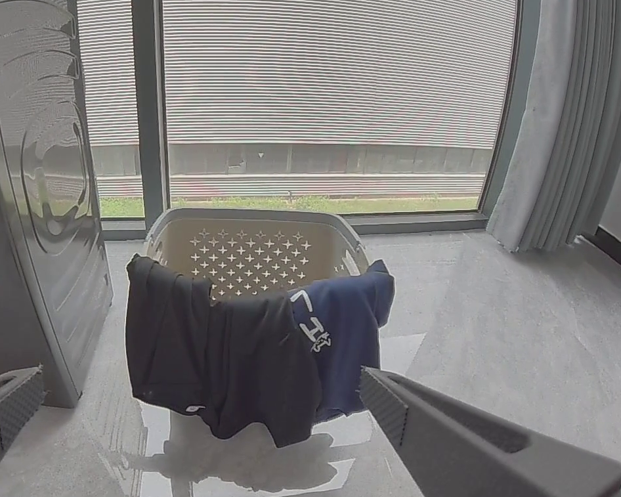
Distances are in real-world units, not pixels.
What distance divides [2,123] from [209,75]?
823 millimetres

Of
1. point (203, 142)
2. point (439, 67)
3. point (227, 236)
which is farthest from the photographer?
point (439, 67)

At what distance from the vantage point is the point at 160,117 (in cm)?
90.6

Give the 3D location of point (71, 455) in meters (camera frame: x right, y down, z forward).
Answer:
(-0.410, 0.416, 0.493)

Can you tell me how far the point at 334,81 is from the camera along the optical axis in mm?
1142

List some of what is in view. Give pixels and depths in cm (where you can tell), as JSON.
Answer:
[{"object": "curtain", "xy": [573, 25]}, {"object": "basket", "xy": [255, 247], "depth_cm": 73.9}]

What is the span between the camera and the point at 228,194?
4.095ft

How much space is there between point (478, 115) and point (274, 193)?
0.944 m

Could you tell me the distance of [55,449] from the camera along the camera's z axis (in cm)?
48.8

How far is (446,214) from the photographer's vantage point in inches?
62.83

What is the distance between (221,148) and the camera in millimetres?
1143

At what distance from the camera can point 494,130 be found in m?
1.482

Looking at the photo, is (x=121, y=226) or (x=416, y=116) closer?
(x=121, y=226)

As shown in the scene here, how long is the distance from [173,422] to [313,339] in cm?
36.2

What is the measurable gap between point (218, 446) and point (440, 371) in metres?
0.561

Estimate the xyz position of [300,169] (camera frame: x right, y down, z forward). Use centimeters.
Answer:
(-3.1, -29.3, 128.5)

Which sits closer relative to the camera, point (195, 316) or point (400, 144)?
point (195, 316)

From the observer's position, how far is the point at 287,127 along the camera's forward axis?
1.179 meters
